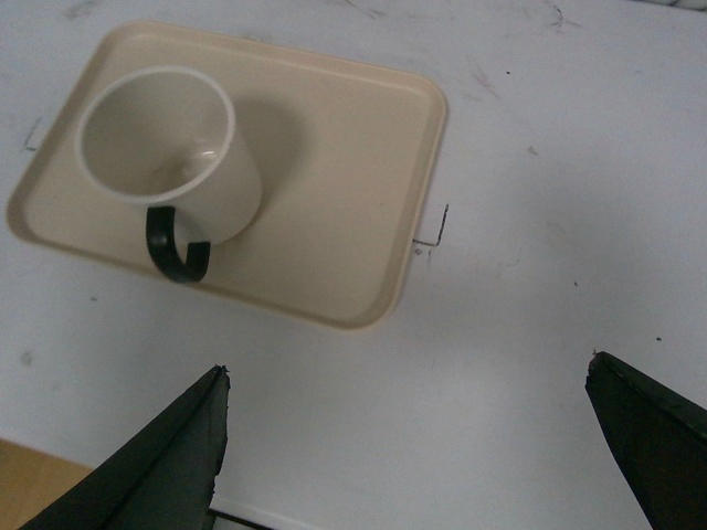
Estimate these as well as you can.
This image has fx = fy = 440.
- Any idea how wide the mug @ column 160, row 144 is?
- A gripper closing on the mug @ column 160, row 144 needs an opening of about 80 mm.
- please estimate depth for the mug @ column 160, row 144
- Looking through the camera, the mug @ column 160, row 144 is about 315 mm away.
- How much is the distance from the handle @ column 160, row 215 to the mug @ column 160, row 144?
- The 3D distance between the handle @ column 160, row 215 and the mug @ column 160, row 144 comes to 89 mm.
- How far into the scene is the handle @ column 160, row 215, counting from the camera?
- By my estimate, the handle @ column 160, row 215 is 254 mm from the camera.
